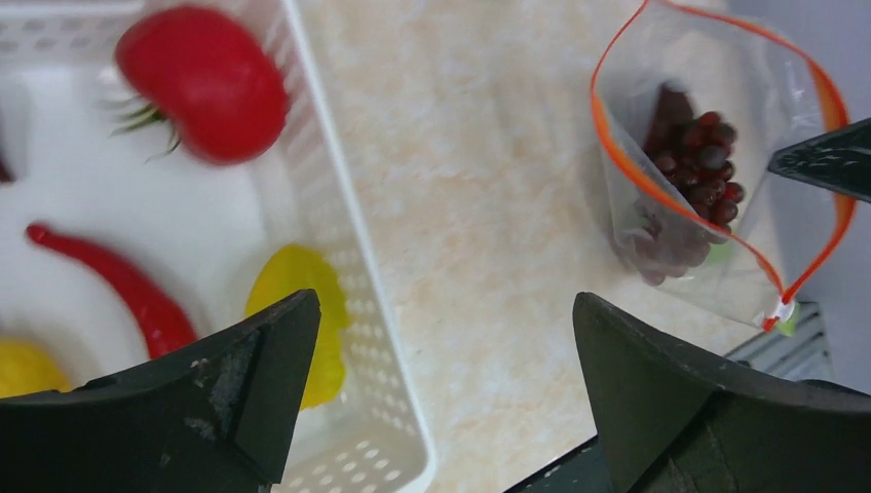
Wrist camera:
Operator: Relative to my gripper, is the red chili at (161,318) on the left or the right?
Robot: left
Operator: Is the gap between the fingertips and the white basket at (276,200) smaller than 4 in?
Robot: No
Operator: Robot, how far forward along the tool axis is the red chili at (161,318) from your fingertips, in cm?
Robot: 4.1
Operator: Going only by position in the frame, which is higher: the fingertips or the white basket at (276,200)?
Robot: The white basket at (276,200)
